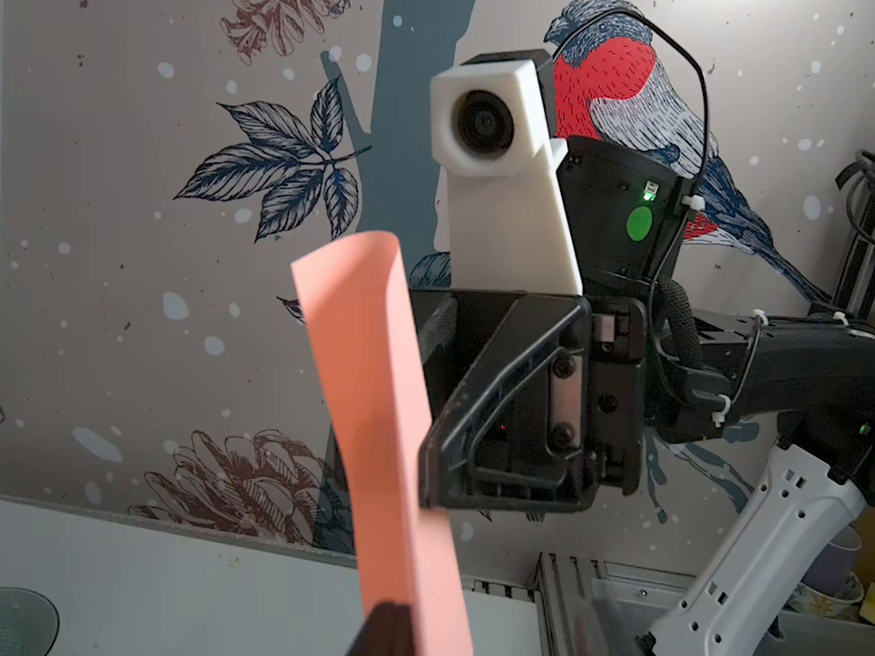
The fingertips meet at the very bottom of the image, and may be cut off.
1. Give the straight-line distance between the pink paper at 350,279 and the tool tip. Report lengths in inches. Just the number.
2.5
